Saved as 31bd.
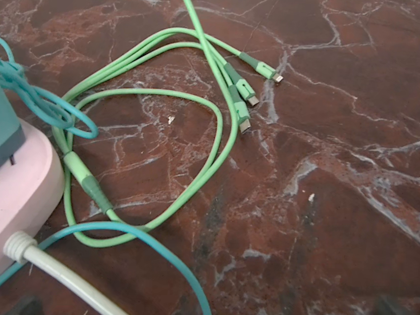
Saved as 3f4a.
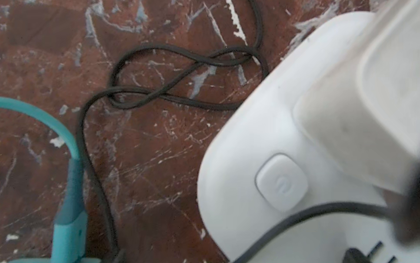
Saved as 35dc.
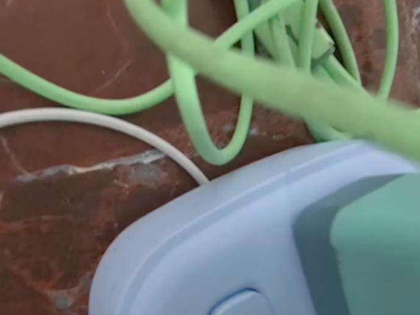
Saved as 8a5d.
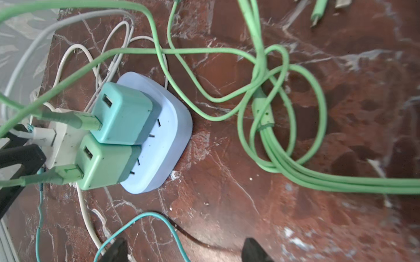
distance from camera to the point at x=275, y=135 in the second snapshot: 9.6 cm
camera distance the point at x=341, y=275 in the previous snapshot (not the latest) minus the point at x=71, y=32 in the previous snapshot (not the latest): -2.7 cm
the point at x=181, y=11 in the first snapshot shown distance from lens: 29.5 cm
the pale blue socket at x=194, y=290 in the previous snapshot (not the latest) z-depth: 8.1 cm
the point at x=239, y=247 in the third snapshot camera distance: 8.6 cm
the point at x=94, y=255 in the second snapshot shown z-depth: 13.6 cm
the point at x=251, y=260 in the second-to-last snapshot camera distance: 8.7 cm
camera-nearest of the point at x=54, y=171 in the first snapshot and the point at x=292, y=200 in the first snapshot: the point at x=54, y=171 in the first snapshot
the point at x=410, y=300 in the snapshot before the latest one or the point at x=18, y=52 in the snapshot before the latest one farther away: the point at x=18, y=52 in the snapshot before the latest one
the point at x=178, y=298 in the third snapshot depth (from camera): 7.9 cm
